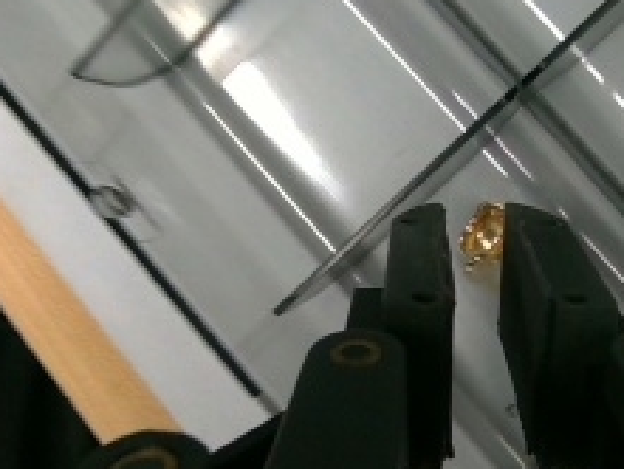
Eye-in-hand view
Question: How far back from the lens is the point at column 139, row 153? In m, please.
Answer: around 0.143 metres

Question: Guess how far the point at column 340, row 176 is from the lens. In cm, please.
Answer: around 13.0 centimetres

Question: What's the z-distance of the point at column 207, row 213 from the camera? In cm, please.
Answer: around 14.1 centimetres

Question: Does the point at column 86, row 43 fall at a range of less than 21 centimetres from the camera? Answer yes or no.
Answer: yes

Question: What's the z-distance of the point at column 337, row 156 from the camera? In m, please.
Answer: around 0.129 metres

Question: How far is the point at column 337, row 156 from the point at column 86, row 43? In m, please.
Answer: around 0.062 metres

